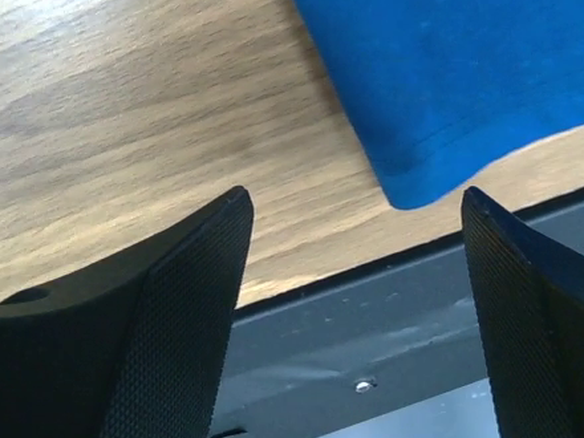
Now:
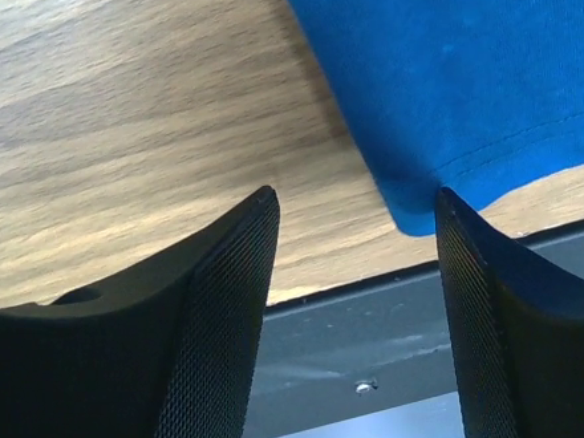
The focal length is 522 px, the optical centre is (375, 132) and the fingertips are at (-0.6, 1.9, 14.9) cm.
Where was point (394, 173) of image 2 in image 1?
[383, 148]
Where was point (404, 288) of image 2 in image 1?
[396, 276]
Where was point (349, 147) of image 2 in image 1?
[342, 126]
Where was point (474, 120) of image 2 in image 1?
[452, 92]
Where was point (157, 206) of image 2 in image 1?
[163, 192]
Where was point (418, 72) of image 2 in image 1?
[401, 48]
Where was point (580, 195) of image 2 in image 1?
[554, 171]
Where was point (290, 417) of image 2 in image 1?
[295, 423]
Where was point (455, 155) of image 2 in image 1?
[438, 128]
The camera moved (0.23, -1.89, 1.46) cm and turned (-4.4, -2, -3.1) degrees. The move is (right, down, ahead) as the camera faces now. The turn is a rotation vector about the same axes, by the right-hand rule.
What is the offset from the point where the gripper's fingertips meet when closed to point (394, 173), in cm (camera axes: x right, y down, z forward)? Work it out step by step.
Same point in image 1: (383, 148)
Lens distortion: small
Corrected for the turn = (383, 148) rotated by (4.4, 2, 3.1) degrees = (401, 109)
Parallax in y = 109 - 173 = -64 px
Pixels from centre = 109 - 132 = -23 px
Depth = (focal length × move down - pixels from centre × move ahead) / parallax = (522 × (-1.89) - (-23) × 1.46) / (-64) = (-986.58 - (-33.58)) / (-64) = -953 / (-64) = 14.9 cm
Right of the camera = (x - centre x) × depth / focal length = (394 - 375) × 14.9 / 522 = 0.5 cm
Down from the camera = (y - centre y) × depth / focal length = (173 - 132) × 14.9 / 522 = 1.2 cm
Offset = (right, down, depth) - fingertips = (0.5, 1.2, 14.9) - (-0.6, 1.9, 14.9) = (1.1, -0.7, 0.0) cm
Between the fingers? maybe
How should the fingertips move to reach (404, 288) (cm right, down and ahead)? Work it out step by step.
Same point in image 1: (396, 276)
Lens distortion: small
Corrected for the turn = (396, 276) rotated by (4.4, 2, 3.1) degrees = (407, 235)
Parallax in y = 235 - 288 = -53 px
Pixels from centre = 235 - 132 = 103 px
Depth = (focal length × move down - pixels from centre × move ahead) / parallax = (522 × (-1.89) - 103 × 1.46) / (-53) = (-986.58 - 150.38) / (-53) = -1136.96 / (-53) = 21.5 cm
Right of the camera = (x - centre x) × depth / focal length = (404 - 375) × 21.5 / 522 = 1.2 cm
Down from the camera = (y - centre y) × depth / focal length = (288 - 132) × 21.5 / 522 = 6.4 cm
Offset = (right, down, depth) - fingertips = (1.2, 6.4, 21.5) - (-0.6, 1.9, 14.9) = (1.8, 4.5, 6.6) cm
Between the fingers? no
